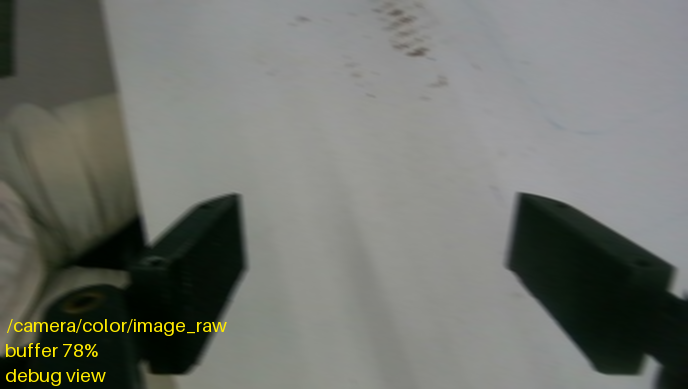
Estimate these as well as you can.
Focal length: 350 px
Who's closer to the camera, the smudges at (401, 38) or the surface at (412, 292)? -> The surface at (412, 292)
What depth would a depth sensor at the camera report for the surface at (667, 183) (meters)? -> Around 0.241 meters
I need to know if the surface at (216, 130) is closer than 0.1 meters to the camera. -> No
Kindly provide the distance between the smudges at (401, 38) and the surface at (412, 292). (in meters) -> Around 0.202 meters
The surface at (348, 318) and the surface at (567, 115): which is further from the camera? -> The surface at (567, 115)
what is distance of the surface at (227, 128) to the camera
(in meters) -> Around 0.268 meters
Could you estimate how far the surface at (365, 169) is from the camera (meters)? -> Around 0.252 meters
